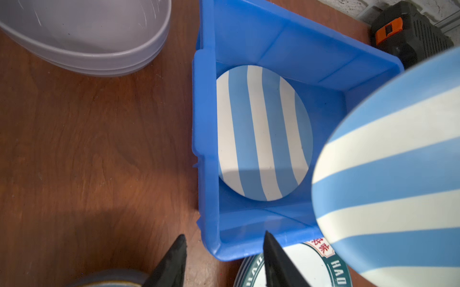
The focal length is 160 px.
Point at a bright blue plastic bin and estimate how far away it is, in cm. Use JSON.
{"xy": [334, 70], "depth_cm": 28.7}
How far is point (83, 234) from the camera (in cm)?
16.9
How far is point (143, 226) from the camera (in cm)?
19.0
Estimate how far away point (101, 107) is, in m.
0.194
